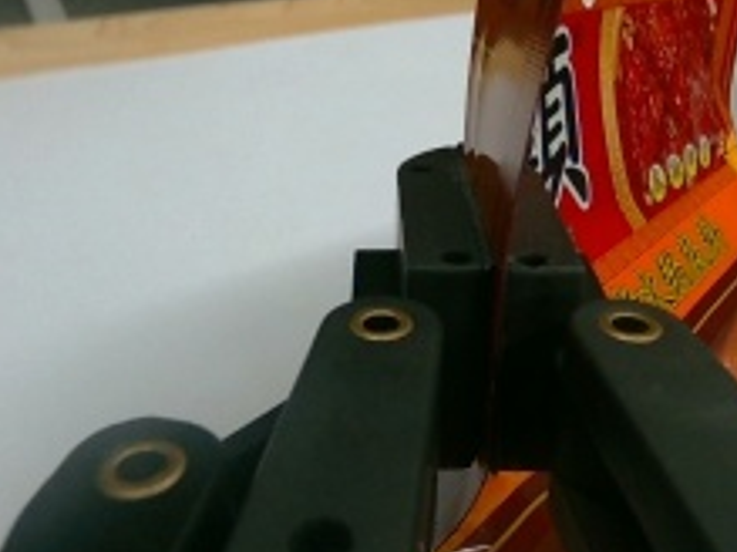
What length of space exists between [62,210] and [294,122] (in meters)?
0.121

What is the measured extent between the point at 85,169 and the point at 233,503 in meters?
0.289

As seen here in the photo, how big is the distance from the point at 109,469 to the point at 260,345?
0.701ft

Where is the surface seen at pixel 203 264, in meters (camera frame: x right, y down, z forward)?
(-0.065, -0.005, 0.298)

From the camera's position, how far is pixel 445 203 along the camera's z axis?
10.5 cm

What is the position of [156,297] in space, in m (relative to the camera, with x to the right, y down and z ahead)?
(-0.080, 0.008, 0.282)

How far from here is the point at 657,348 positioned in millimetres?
73

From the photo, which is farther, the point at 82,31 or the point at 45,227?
the point at 82,31

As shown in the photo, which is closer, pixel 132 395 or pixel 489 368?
pixel 489 368

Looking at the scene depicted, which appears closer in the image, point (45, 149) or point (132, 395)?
point (132, 395)

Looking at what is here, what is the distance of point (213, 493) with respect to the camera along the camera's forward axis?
60 mm

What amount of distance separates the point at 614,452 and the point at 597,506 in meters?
0.012

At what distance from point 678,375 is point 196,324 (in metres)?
0.228

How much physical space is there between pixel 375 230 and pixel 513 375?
243 millimetres

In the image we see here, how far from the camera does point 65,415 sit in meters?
0.243

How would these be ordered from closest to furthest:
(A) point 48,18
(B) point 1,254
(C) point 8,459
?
(C) point 8,459, (B) point 1,254, (A) point 48,18

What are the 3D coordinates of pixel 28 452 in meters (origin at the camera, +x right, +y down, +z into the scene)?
(-0.104, 0.054, 0.233)

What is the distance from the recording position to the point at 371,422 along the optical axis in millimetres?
65

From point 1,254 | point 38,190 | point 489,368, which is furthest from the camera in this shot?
point 38,190

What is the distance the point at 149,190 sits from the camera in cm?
32.1

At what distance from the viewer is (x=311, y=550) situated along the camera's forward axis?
5.5cm

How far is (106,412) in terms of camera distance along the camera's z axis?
0.808 ft

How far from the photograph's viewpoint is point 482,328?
0.290ft
